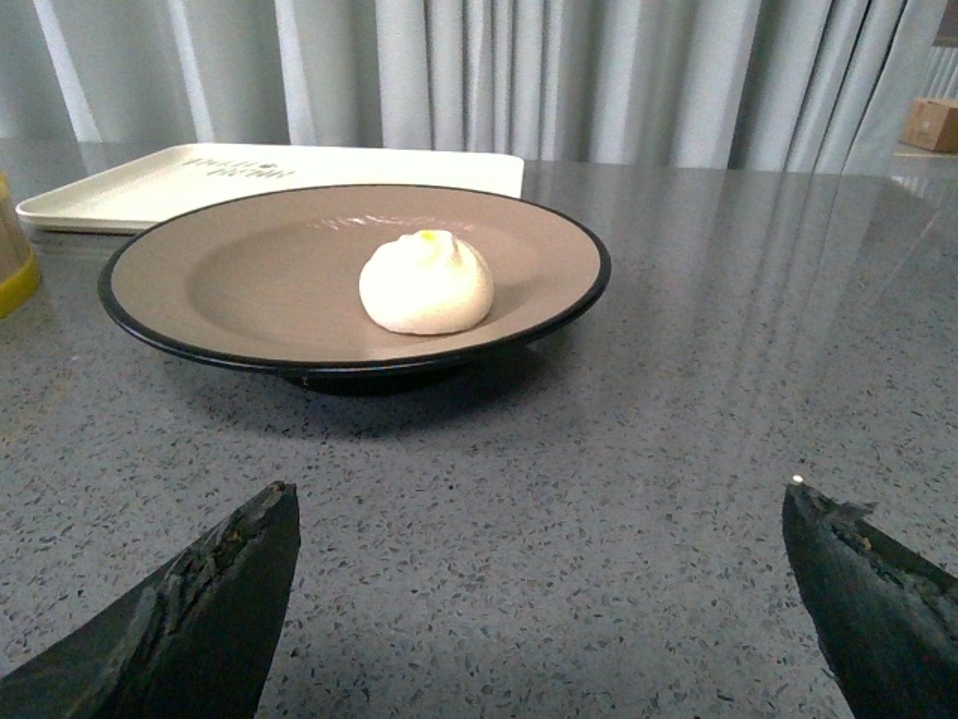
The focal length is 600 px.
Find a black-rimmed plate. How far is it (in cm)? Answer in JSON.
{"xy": [181, 276], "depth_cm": 26.5}
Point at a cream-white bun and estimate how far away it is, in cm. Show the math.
Pixel: (427, 283)
Edges: (359, 282), (493, 282)
Apparent size = 493 - 359 = 134 px
Physical size: about 5.8 cm
Depth = focal length * physical size / apparent size = 600 * 5.8 / 134 = 26.0 cm
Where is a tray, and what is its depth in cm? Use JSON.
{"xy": [226, 171], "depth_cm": 61.9}
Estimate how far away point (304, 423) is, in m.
0.243
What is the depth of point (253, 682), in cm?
8.5
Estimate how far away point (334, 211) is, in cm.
35.5
